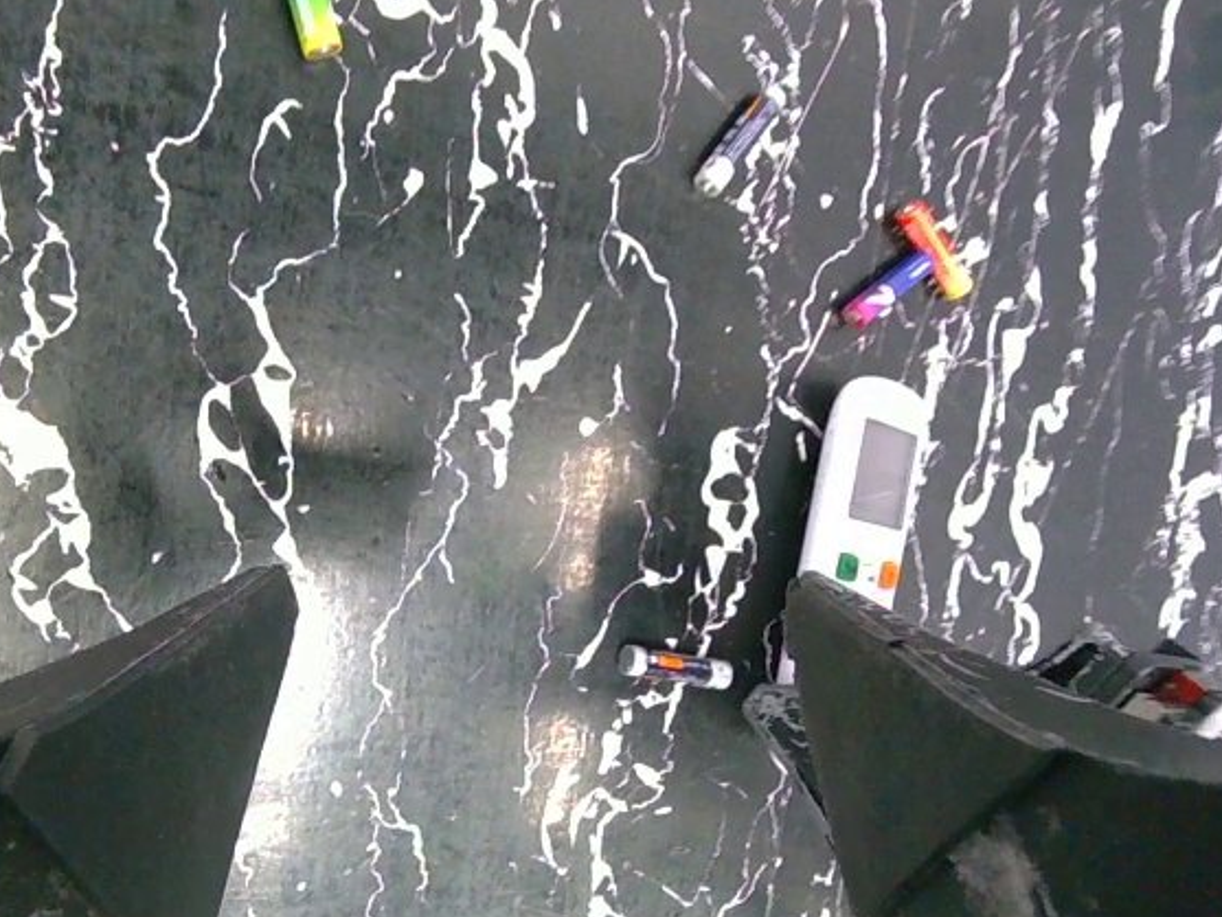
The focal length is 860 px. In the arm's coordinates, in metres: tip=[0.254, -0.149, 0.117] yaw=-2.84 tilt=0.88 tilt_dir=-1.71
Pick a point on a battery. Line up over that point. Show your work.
Battery: pixel (641, 661)
Going straight down, the gripper lands at: (364, 513)
Error right in the image ≈ 0.091 m
Error up in the image ≈ -0.052 m
Image right, in the arm's axes = (cos(yaw), sin(yaw)) = (cos(-2.84), sin(-2.84)) = (-0.955, -0.297)
Image up, in the arm's axes = (-sin(yaw), cos(yaw)) = (0.297, -0.955)
Move = error right × image right + error up × image up = 0.091 × (-0.955, -0.297) + (-0.052) × (0.297, -0.955) = (-0.102, 0.023) m
Target = tip + move = (0.254, -0.149) + (-0.102, 0.023) = (0.152, -0.126) m
Length of the move = √((-0.102)² + 0.023²) = 0.105 m
Already lined up (within 0.02 m)? 0.105 ≥ 0.02, so no
